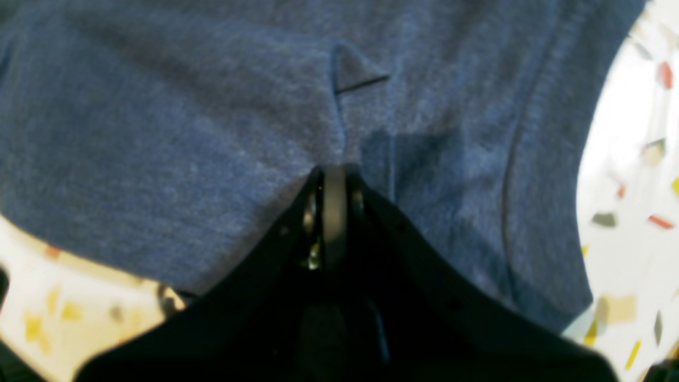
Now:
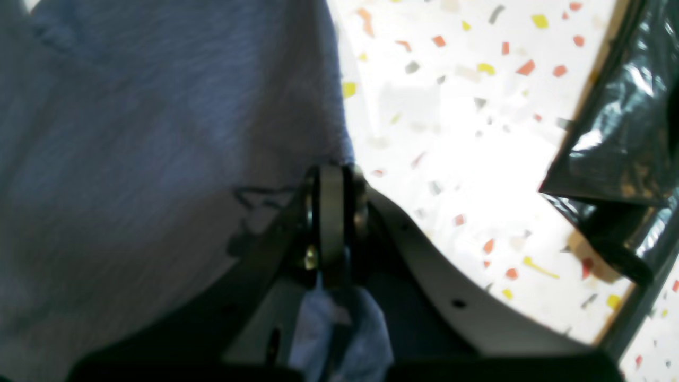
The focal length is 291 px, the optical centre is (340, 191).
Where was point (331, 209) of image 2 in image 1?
moved
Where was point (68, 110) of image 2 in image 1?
out of view
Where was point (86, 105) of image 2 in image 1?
out of view
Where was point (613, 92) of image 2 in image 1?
out of view
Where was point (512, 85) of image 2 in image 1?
out of view
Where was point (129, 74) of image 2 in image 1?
out of view
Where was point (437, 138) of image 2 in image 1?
out of view
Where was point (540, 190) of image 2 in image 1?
out of view
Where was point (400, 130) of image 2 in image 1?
out of view
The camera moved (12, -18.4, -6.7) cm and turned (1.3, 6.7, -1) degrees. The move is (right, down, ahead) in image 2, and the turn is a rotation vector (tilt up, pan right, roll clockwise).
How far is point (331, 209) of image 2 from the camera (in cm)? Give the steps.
In image 1: it moved, so can't triangulate
Depth by eye ≈ 9.3 cm
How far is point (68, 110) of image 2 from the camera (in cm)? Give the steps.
In image 1: out of view, so can't triangulate
Depth by eye ≈ 14.4 cm
